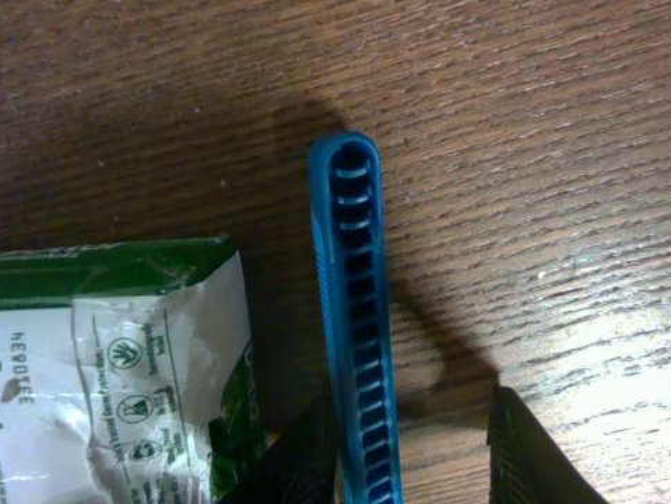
* **gripper-frame in-plane gripper move to the blue comb near column 345, row 161:** 1 cm left, 5 cm up
